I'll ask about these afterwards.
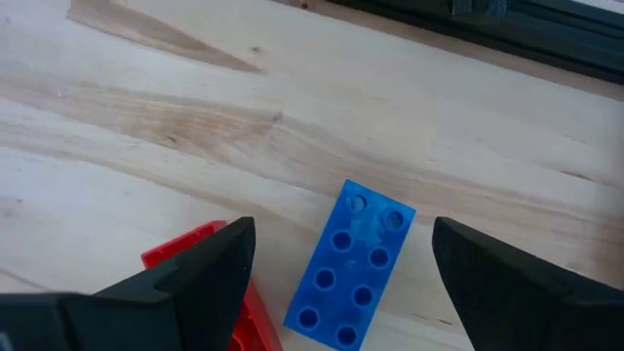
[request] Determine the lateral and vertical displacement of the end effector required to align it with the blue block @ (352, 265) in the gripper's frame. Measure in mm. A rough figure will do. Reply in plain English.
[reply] The offset is 4mm to the right and 24mm down.
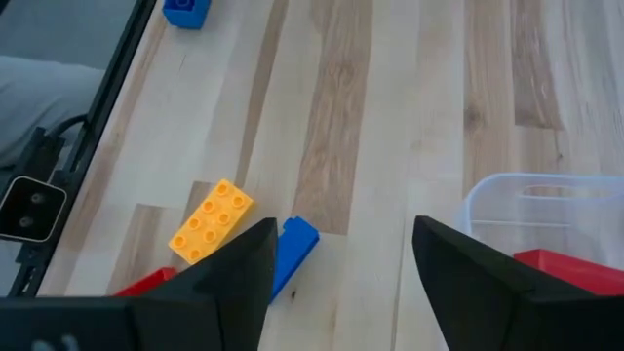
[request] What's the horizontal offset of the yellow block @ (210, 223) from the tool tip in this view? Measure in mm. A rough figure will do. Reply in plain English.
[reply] Maybe 90mm to the left.
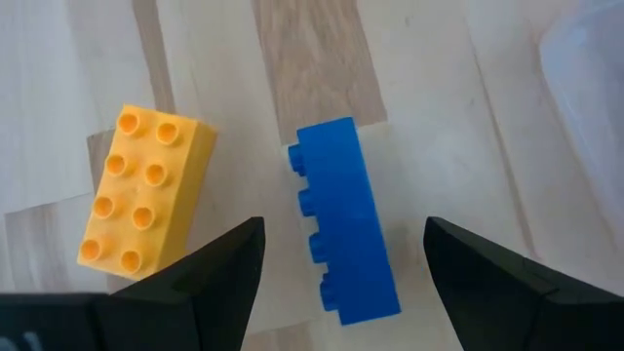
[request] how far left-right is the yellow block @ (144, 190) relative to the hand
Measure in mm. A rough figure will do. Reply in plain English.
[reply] Best guess: 75mm to the left.
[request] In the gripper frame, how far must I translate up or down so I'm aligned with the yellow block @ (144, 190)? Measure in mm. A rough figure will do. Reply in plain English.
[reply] Moving 10mm up aligns it.
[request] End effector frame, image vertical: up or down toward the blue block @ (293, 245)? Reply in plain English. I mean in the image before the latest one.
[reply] The answer is down.
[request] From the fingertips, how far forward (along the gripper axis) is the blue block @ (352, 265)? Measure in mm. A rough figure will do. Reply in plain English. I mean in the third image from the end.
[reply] About 13mm.
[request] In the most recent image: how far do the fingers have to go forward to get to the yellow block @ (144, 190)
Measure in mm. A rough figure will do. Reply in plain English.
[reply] Close to 12mm.
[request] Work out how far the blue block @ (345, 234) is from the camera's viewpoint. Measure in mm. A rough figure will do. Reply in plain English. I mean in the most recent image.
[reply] 101mm.
